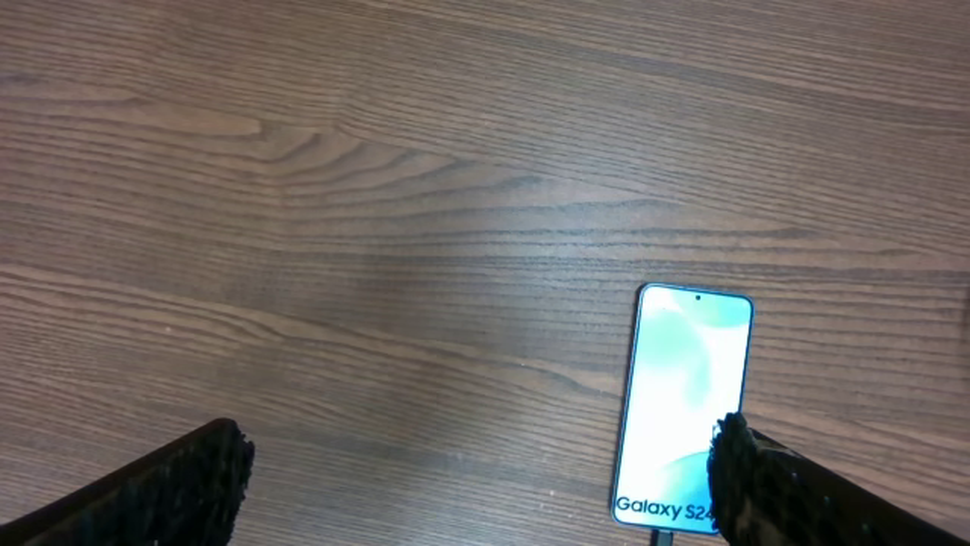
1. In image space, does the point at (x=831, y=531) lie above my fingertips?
No.
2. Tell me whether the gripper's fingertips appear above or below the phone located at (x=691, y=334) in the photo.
Below.
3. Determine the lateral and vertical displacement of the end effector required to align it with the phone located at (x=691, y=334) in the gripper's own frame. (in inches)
Right 5.3 in, down 4.1 in.
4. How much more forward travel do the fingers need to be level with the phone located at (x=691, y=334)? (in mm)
About 199 mm.
